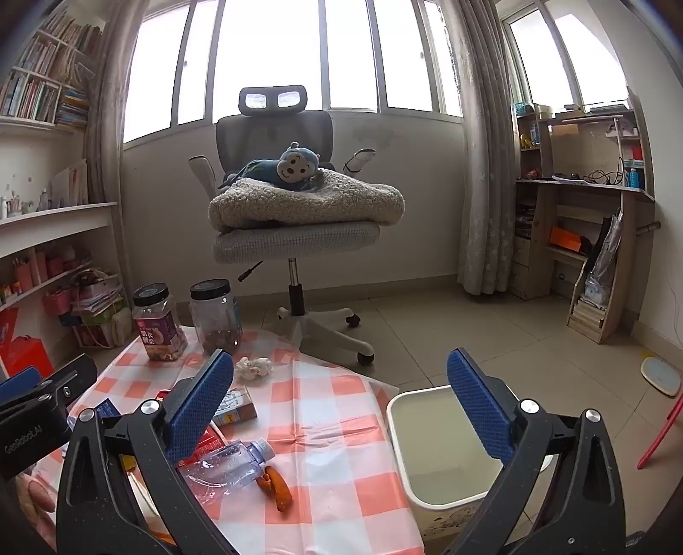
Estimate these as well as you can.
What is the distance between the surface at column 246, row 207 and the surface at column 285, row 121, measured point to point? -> The distance of the surface at column 246, row 207 from the surface at column 285, row 121 is about 0.668 metres.
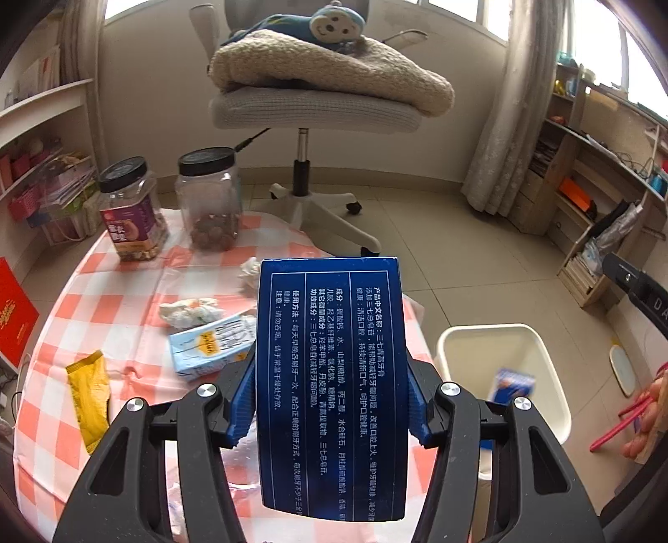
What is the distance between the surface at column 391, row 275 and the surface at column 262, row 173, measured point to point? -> The distance of the surface at column 391, row 275 from the surface at column 262, row 173 is about 1.244 metres.
